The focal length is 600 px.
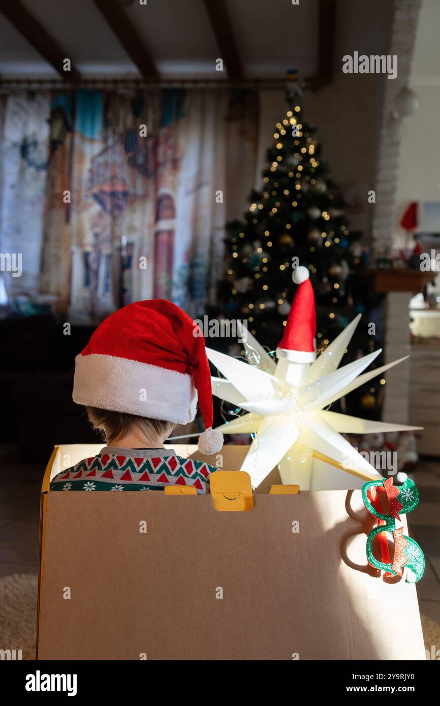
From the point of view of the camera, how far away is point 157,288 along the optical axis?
5043 mm

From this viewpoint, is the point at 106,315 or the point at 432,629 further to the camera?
the point at 106,315

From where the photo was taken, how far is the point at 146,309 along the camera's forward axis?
2.84 feet

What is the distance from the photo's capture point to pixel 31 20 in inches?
169

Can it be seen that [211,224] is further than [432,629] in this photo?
Yes

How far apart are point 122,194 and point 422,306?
2628 mm

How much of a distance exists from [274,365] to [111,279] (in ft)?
13.9

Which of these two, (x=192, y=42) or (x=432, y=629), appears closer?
(x=432, y=629)

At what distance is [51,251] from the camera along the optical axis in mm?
5203

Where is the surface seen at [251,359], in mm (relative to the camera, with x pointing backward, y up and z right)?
(-1013, -12, 53)

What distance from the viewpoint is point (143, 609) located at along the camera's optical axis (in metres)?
0.60

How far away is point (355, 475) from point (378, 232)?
3.21m

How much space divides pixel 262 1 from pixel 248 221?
4.66 feet

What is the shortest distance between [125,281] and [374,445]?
2546 mm

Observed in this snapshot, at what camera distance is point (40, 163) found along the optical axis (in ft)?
17.1

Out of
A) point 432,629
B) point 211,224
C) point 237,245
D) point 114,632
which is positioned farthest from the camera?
point 211,224

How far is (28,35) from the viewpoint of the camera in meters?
4.47

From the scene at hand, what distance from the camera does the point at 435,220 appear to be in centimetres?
482

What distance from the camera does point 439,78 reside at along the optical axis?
470 cm

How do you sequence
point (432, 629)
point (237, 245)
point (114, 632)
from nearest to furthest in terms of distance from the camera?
1. point (114, 632)
2. point (432, 629)
3. point (237, 245)

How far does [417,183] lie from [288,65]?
140cm

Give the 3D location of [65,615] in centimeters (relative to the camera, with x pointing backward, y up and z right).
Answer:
(-59, -26, -15)

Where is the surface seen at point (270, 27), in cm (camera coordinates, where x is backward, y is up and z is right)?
(-427, 231, 35)
